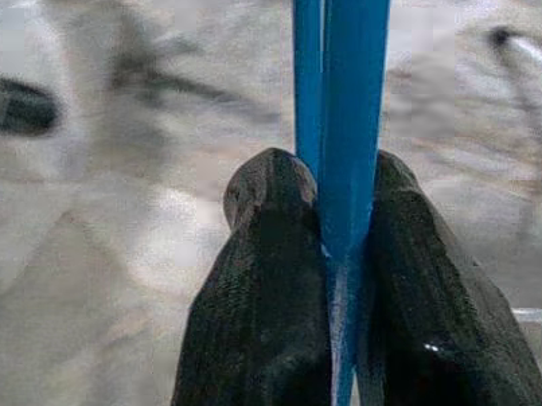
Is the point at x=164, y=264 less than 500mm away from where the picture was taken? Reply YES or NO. NO
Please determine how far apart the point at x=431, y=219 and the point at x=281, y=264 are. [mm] Roughly 21mm in a straight line.
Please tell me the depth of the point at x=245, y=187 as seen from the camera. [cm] Estimated at 8.1cm.
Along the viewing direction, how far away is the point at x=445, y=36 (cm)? 86.1cm, roughly.
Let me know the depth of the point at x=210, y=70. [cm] It's about 78.9cm away.
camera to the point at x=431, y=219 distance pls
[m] About 0.070m from the camera.
